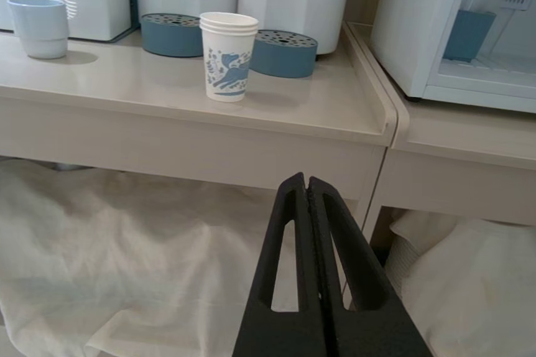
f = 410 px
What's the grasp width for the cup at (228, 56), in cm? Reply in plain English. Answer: Edge to edge, the cup at (228, 56) spans 6.0 cm.
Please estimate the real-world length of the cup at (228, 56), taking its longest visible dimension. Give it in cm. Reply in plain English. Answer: Tip to tip, the cup at (228, 56) measures about 11.4 cm.
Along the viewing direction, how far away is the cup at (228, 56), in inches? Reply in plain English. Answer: In camera coordinates, the cup at (228, 56) has a depth of 19.8 in.
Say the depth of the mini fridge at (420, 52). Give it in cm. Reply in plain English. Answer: The range from the camera to the mini fridge at (420, 52) is 58.5 cm.
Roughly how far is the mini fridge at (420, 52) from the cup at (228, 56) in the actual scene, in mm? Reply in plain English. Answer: The Euclidean distance from the mini fridge at (420, 52) to the cup at (228, 56) measures 280 mm.
